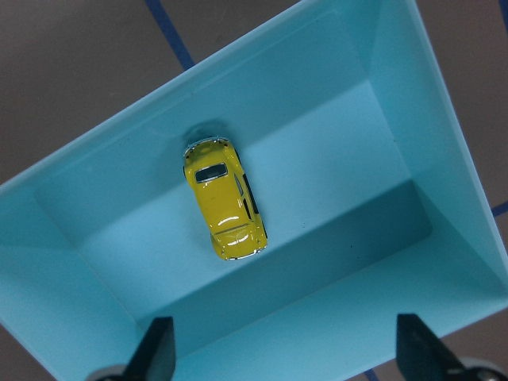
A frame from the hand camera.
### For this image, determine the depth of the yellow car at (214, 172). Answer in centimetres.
Approximately 27.7 centimetres.

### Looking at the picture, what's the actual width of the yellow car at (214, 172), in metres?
0.042 metres, roughly.

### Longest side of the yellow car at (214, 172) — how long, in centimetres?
10.2 centimetres.

